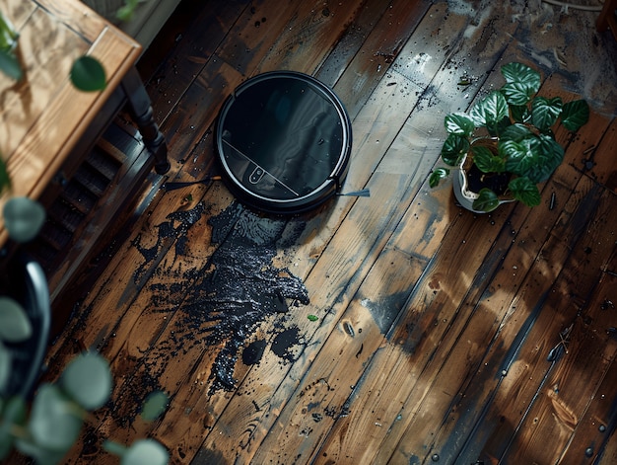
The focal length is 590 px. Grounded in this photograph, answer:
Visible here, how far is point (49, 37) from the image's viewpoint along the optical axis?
1258 mm

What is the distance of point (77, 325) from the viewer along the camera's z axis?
6.05ft

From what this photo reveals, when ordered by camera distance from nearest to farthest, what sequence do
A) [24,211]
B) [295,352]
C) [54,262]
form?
[24,211] < [54,262] < [295,352]

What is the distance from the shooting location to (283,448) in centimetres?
183

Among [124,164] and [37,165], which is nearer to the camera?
[37,165]

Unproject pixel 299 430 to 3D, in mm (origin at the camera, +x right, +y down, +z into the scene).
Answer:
(-29, 616, 1833)

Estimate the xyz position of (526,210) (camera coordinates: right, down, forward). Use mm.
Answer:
(720, -71, 1944)

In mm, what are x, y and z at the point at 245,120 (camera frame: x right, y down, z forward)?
(-201, -357, 1890)

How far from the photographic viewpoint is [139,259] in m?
1.88

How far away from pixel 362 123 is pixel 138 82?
33.0 inches

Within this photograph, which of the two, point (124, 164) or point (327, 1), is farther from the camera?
point (327, 1)

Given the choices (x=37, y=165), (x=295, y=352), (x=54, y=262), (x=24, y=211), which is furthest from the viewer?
(x=295, y=352)

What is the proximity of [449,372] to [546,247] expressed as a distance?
0.52m

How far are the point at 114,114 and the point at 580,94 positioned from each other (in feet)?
4.95

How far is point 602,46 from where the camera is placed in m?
2.00

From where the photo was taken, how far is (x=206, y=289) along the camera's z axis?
6.15 ft

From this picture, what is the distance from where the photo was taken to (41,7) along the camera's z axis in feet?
4.15

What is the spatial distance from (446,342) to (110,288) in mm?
1084

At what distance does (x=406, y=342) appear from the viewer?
1887 mm

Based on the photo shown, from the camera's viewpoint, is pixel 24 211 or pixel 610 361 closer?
pixel 24 211

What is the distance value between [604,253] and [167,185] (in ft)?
4.75

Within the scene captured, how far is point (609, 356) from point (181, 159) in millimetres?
1526

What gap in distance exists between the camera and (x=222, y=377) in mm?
1841
